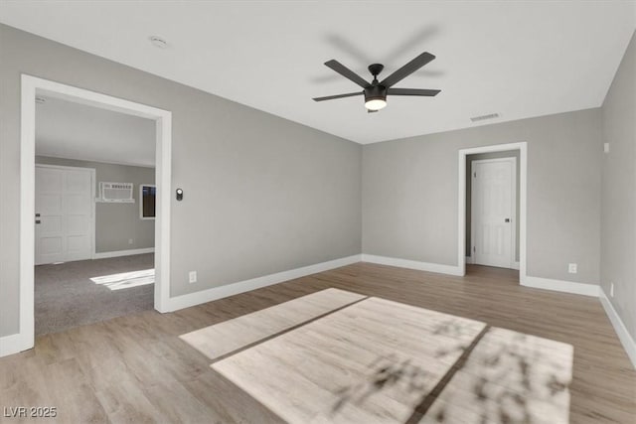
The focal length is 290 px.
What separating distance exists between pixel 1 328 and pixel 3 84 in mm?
1949

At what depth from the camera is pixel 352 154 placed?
20.6 feet

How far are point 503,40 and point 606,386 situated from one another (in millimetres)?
2750

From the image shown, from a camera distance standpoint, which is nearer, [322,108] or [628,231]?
[628,231]

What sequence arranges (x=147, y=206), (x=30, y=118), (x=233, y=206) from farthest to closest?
(x=147, y=206) > (x=233, y=206) > (x=30, y=118)

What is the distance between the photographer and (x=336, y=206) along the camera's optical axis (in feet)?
19.2

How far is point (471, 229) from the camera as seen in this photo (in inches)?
248

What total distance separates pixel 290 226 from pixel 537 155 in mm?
4069

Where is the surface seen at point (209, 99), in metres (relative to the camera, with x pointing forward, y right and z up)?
(3.70, -1.40, 1.45)

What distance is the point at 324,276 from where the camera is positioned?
16.7 ft

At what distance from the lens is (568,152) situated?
4.24 m

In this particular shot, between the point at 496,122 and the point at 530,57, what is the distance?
2.27 m

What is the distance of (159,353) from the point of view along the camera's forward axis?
2402 millimetres

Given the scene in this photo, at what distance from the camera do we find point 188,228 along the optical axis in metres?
3.50

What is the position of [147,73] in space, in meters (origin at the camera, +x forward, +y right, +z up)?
(3.14, -1.86, 1.51)

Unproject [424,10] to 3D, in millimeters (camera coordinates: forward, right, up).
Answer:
(2125, 789, 1490)

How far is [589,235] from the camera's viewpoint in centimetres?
409

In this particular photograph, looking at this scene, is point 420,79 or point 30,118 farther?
point 420,79

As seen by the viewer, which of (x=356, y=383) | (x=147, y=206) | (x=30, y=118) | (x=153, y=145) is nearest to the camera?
(x=356, y=383)

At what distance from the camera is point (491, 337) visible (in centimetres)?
270

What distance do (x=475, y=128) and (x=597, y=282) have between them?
2.90 metres

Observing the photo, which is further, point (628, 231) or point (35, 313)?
point (35, 313)

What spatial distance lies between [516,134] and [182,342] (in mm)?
5479
